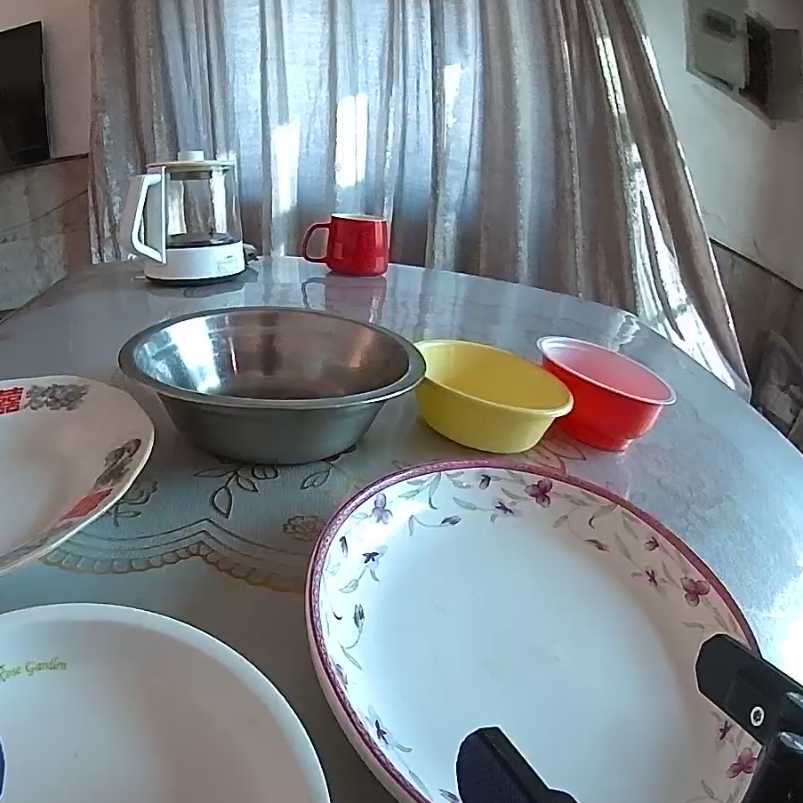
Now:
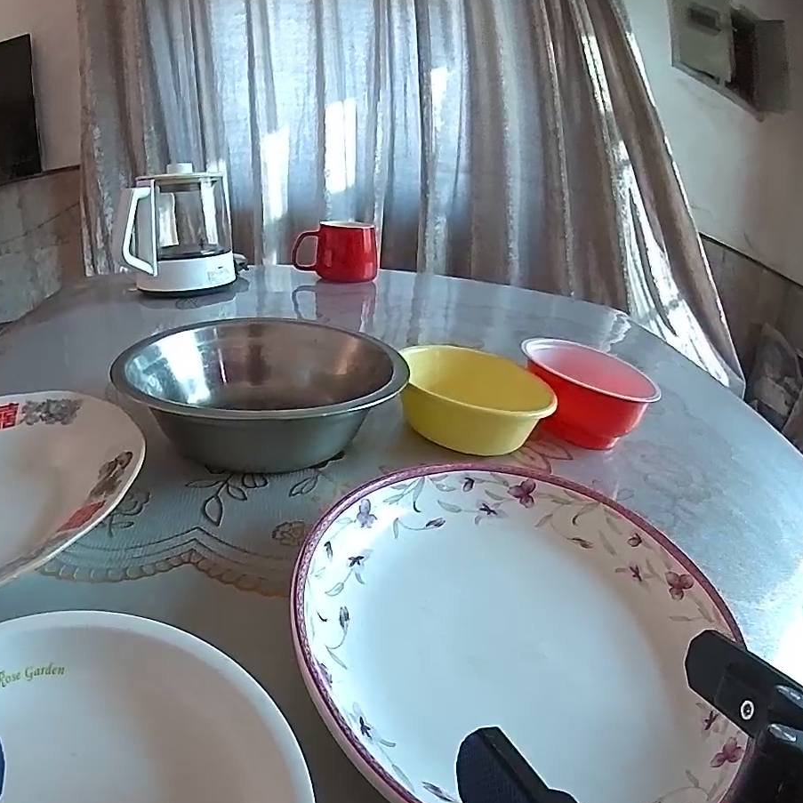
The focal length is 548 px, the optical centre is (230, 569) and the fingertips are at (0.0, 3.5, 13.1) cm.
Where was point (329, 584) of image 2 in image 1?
[343, 581]
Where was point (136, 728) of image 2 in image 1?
[142, 728]
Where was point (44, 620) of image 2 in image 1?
[46, 612]
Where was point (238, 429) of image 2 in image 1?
[250, 418]
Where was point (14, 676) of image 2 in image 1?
[14, 670]
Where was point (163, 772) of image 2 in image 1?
[168, 774]
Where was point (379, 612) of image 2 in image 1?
[394, 610]
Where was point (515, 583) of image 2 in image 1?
[531, 584]
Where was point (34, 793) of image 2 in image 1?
[34, 794]
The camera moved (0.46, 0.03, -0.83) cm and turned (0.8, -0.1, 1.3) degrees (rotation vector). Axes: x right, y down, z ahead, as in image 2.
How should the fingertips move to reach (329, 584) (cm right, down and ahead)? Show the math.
In image 1: (343, 581)
Lens distortion: too large to triangulate
Estimated depth: about 21.2 cm
Right of the camera = (x - centre x) * depth / focal length = (329 - 230) * 21.2 / 548 = 3.8 cm
Down from the camera = (y - centre y) * depth / focal length = (584 - 569) * 21.2 / 548 = 0.6 cm
From the fingertips = (right, down, depth) - fingertips = (3.8, 0.6, 21.2) - (0.0, 3.5, 13.1) = (3.8, -2.9, 8.1) cm
Is that point where the fingertips would close? no
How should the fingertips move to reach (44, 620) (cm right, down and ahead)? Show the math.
In image 1: (46, 612)
Lens distortion: small
Without the rotation = (46, 612) rotated by (-0.8, 0.1, -1.3) degrees = (48, 624)
Parallax in x = 48 - 44 = 4 px, too small to triangulate
Estimated depth: about 18.3 cm
Right of the camera: about -6.5 cm
Down from the camera: about 1.8 cm
From the fingertips = (right, down, depth) - fingertips = (-6.5, 1.8, 18.3) - (0.0, 3.5, 13.1) = (-6.5, -1.7, 5.2) cm
Is that point where the fingertips would close? no
